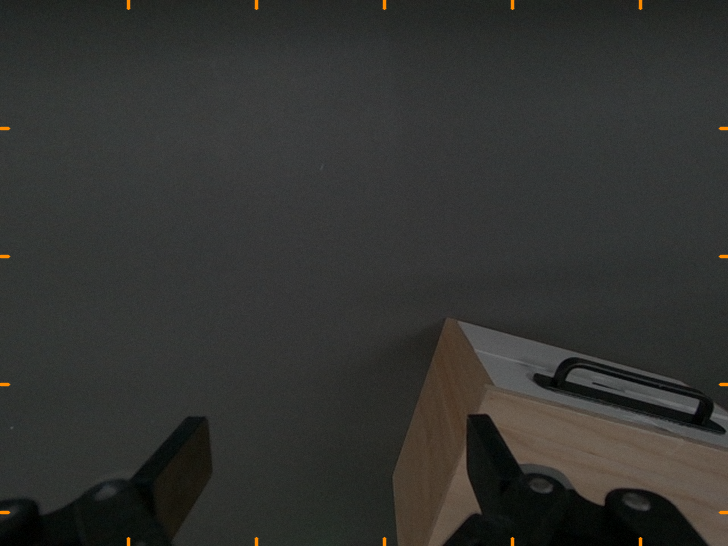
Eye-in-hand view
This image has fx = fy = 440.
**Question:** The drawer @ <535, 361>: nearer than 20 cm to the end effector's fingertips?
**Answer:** nope

